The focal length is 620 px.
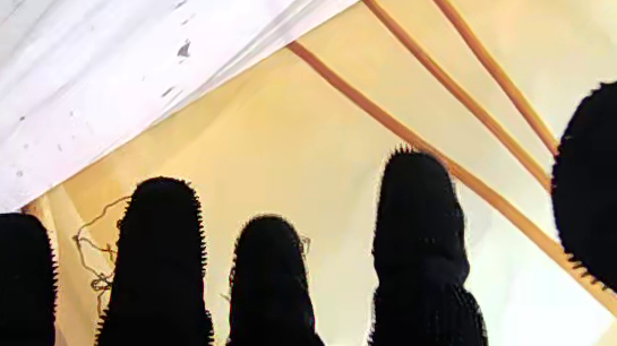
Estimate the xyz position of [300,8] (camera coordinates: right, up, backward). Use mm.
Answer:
(-7, 128, -481)

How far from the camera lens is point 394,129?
20.97 inches

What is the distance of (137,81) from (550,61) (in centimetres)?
38.3

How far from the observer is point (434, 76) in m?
0.56

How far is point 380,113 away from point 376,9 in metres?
0.11

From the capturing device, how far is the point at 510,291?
489mm

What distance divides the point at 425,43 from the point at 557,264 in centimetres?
22.2

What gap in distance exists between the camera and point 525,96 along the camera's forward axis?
0.56 meters

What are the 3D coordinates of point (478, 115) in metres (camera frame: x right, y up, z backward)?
(0.145, 0.049, -0.548)

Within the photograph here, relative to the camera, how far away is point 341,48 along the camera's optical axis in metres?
0.56

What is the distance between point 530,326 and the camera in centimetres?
48.3

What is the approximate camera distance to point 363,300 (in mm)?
471

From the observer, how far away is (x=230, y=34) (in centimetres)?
43.1

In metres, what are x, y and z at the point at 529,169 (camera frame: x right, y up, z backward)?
(0.183, 0.003, -0.535)

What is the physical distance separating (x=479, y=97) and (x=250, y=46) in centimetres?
20.9

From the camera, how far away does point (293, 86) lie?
538 mm
